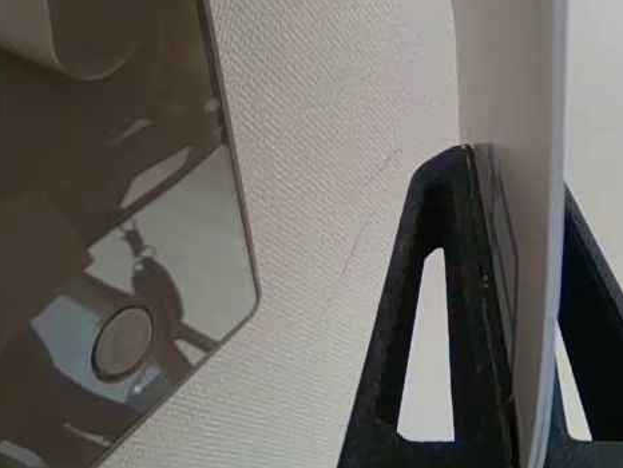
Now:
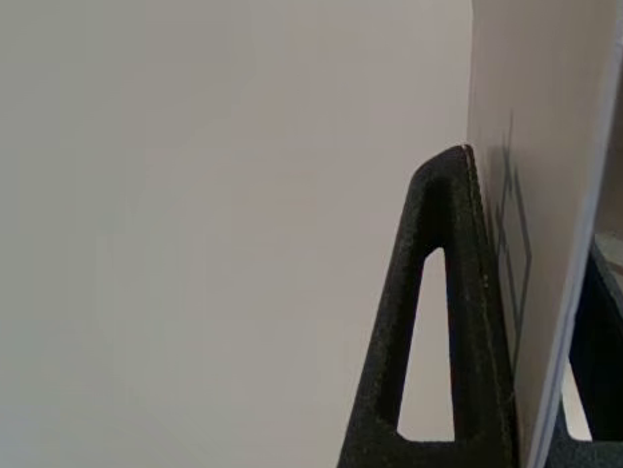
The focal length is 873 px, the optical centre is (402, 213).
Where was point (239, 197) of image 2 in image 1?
[583, 191]
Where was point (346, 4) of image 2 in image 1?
out of view
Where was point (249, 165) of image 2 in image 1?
[593, 163]
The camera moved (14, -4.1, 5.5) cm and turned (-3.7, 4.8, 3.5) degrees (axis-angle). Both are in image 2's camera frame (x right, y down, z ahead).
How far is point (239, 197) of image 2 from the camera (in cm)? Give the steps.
In image 1: (583, 191)
Lens distortion: small
With the camera's turn undone = (583, 191) rotated by (3.7, -4.8, -3.5) degrees = (505, 126)
Shift in x = 505 - 239 = 266 px
Pixels from centre = 505 - 402 = 103 px
Depth = (focal length · move right - pixels from centre · move ahead) / shift = (873 · 14 - 103 · 5.5) / 266 = (12222 - 566.5) / 266 = 11655.5 / 266 = 43.8 cm
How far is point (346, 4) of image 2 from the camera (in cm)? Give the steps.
In image 1: out of view, so can't triangulate
Depth ≈ 48.3 cm
